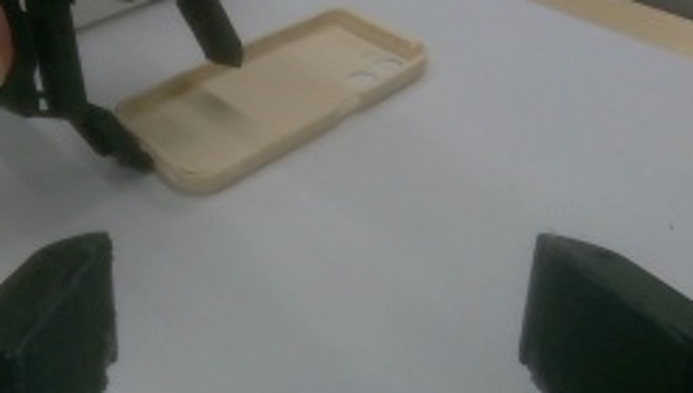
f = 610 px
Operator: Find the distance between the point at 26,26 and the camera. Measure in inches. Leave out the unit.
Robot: 8.9
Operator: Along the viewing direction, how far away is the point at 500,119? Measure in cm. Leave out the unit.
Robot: 33.0
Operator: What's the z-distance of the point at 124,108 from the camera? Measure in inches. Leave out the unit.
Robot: 12.1
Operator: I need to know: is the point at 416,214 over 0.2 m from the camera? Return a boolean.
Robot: True
